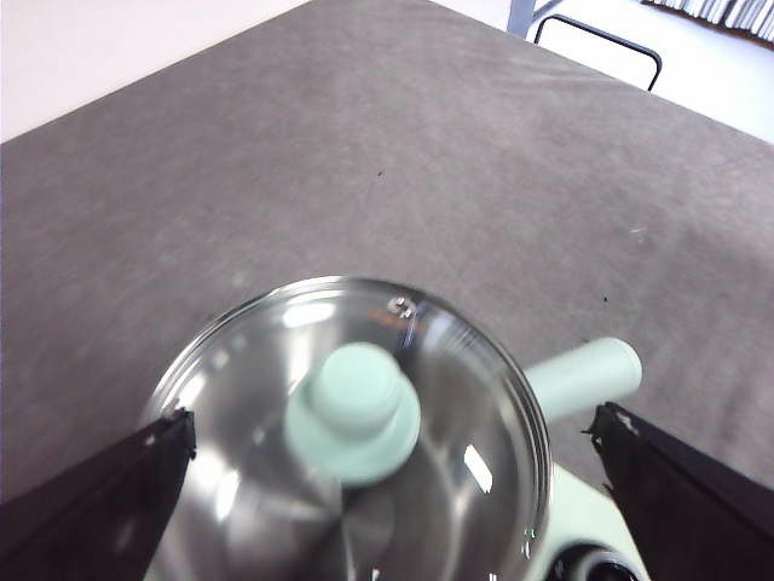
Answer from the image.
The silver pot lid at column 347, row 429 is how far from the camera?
18.4cm
